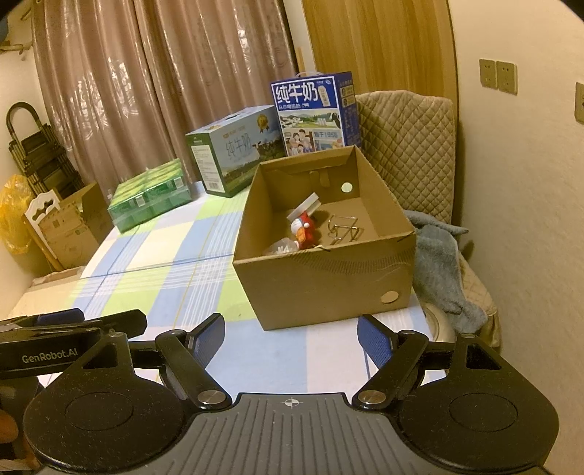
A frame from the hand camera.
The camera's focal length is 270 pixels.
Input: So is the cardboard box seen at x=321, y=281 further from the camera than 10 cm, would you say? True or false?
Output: true
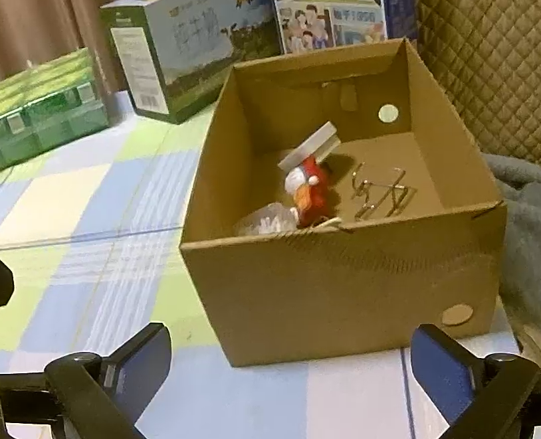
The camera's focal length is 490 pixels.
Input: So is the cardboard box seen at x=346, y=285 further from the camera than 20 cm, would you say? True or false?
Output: true
